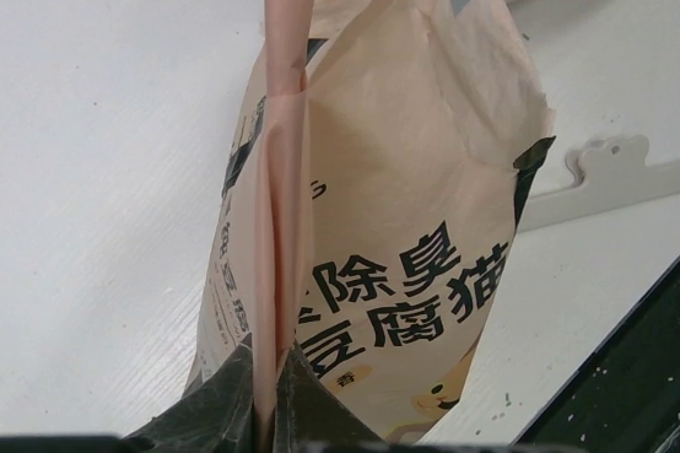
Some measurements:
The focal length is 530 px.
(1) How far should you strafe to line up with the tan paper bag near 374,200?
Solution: 1.1 inches right
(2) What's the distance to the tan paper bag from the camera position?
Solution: Roughly 6.0 inches
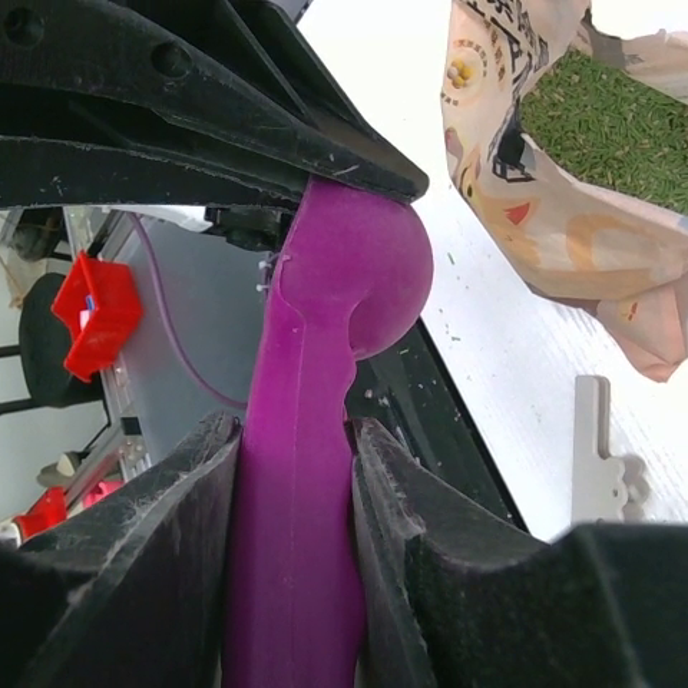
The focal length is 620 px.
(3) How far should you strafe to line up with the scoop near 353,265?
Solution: 0.6 inches right
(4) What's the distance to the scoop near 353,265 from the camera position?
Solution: Roughly 6.5 inches
